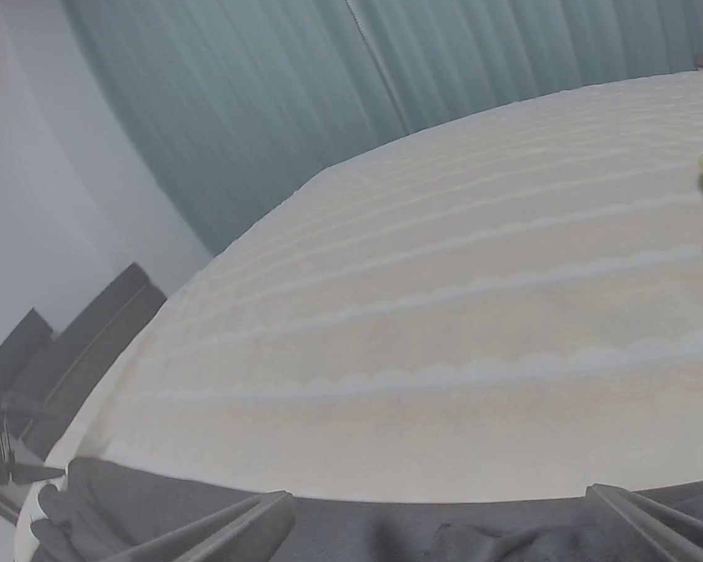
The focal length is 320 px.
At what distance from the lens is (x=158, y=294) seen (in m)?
1.97

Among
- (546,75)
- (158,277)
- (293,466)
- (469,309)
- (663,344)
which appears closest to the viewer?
(663,344)

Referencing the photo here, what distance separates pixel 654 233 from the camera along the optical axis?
16.6cm

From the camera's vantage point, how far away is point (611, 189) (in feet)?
0.78

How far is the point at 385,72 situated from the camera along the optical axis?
1.31m

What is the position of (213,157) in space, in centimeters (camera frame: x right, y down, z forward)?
(-85.6, -75.7, 194.3)

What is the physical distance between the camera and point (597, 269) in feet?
0.55

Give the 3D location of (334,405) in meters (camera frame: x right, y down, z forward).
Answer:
(-0.012, 0.075, 0.191)

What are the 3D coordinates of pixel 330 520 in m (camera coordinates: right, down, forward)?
(-0.014, 0.105, 0.122)

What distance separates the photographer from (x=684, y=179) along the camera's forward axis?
0.19m

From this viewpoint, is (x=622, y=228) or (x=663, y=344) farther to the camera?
(x=622, y=228)

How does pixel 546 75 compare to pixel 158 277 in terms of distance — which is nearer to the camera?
pixel 546 75

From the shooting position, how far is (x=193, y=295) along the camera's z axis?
665 millimetres

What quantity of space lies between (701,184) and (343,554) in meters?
0.38

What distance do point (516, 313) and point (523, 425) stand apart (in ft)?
0.25

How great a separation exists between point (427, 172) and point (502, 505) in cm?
53.6

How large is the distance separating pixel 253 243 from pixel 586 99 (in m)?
0.87

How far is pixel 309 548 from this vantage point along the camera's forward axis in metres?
0.12

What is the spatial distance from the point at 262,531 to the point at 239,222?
7.554 feet

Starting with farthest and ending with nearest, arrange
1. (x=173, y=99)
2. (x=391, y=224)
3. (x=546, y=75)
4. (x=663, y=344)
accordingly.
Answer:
1. (x=173, y=99)
2. (x=546, y=75)
3. (x=391, y=224)
4. (x=663, y=344)

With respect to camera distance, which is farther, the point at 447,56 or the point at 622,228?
the point at 447,56

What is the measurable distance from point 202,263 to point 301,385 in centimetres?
242.8

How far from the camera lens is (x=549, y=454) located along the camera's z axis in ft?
0.33
